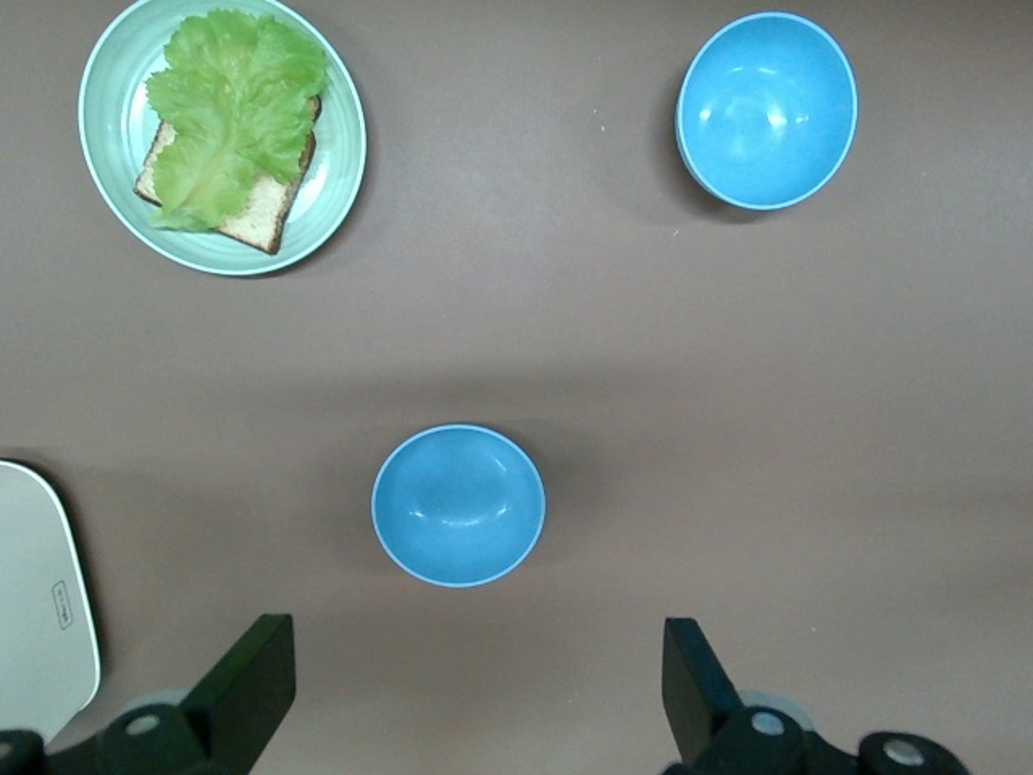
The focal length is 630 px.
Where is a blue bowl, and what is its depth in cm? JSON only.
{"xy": [765, 120], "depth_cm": 49.5}
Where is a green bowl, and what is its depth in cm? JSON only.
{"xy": [117, 117], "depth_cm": 45.5}
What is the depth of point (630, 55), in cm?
48.6
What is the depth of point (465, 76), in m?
0.480
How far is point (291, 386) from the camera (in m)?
0.515
